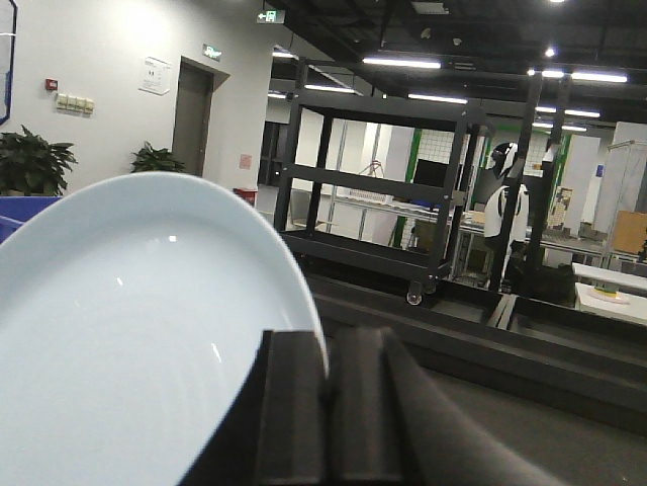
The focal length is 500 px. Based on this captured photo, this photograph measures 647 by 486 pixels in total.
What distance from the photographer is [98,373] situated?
181 mm

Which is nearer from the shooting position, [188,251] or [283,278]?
[283,278]

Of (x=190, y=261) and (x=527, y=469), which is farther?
(x=190, y=261)

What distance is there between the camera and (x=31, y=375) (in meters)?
0.184

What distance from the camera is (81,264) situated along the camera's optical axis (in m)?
0.197

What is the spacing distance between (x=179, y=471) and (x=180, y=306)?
0.055 m

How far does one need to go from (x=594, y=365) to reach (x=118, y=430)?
1.080 metres

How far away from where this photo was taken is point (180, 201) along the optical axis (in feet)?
0.626

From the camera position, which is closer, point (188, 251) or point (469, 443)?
point (469, 443)

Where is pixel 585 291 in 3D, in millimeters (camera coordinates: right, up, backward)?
(1074, -265, -2052)

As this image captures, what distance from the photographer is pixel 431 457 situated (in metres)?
0.072

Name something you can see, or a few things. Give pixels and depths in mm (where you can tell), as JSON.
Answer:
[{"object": "black open-frame cart", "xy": [404, 192]}, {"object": "plate", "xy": [131, 334], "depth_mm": 183}]

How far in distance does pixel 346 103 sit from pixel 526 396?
1.187 m

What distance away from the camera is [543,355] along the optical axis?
1.035 metres

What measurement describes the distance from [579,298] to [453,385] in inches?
48.16

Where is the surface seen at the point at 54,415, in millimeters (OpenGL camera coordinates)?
(-95, -67, -177)

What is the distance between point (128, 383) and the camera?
177mm

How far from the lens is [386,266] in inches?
65.97
